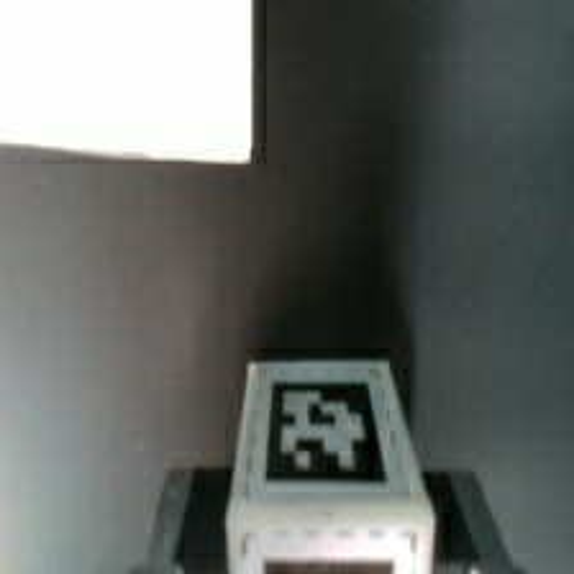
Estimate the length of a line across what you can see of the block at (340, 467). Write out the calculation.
True span ≈ 2.8 cm
Edge pixels: (234, 467), (418, 467)
Span in pixels = 418 - 234 = 184 px
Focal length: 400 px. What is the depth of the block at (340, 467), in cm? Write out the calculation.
Depth = focal length × true span / span in pixels = 400 × 2.8 / 184 = 6.1 cm
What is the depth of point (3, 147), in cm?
8.1
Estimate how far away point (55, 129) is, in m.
0.080
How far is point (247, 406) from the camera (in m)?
0.071
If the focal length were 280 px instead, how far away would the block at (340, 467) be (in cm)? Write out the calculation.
Depth = focal length × true span / span in pixels = 280 × 2.8 / 184 = 4.3 cm
